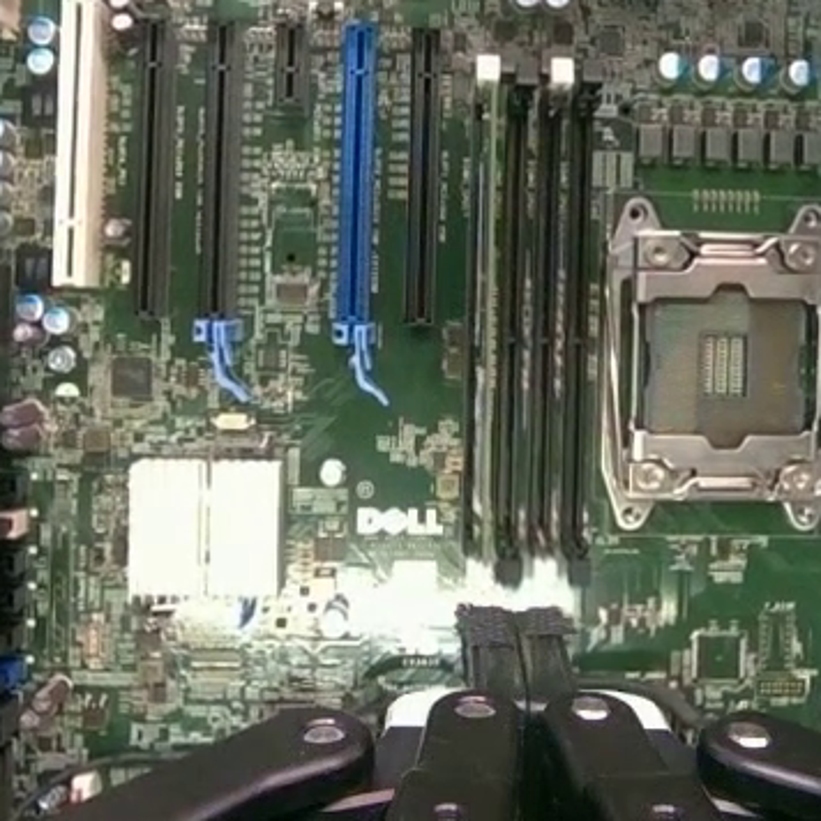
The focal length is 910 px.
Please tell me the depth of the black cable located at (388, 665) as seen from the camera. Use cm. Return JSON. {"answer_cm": 28.5}
